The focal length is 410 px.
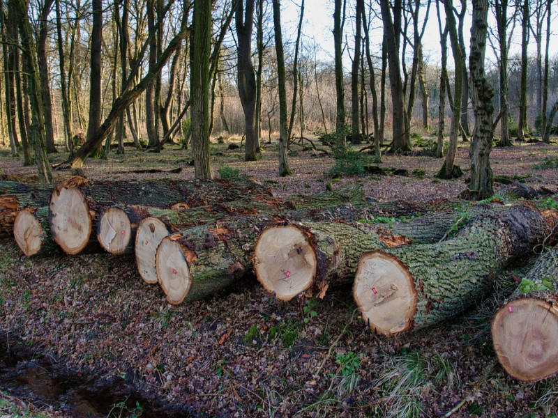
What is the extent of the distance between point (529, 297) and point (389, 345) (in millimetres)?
1084

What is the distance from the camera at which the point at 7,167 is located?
46.5 ft

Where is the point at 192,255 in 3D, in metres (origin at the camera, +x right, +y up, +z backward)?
(-0.77, -0.41, -3.68)

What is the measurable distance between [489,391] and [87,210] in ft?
14.5

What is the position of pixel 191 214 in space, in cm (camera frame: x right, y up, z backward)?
(-102, -7, -479)

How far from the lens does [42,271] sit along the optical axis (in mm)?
5309

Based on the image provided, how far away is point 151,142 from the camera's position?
21219 mm

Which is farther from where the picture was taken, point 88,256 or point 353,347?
point 88,256

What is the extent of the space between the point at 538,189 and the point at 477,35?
2.98m

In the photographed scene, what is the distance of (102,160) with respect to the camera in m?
16.1

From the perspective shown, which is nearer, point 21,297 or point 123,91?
point 21,297

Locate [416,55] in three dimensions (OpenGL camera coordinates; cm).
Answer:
(634, 712, -1911)

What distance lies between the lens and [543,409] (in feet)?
8.36

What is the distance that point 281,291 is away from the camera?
3.47m

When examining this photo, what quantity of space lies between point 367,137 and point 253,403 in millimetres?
21336

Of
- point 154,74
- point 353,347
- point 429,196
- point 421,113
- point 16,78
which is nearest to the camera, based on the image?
point 353,347

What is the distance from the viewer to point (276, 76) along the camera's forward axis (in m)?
28.3

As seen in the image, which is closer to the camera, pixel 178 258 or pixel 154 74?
pixel 178 258

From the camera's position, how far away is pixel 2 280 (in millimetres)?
5305

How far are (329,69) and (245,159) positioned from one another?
14.9 meters

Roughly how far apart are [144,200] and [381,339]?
389cm

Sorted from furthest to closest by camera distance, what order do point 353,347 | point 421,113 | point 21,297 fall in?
point 421,113 → point 21,297 → point 353,347

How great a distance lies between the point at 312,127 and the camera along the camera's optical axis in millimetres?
34969
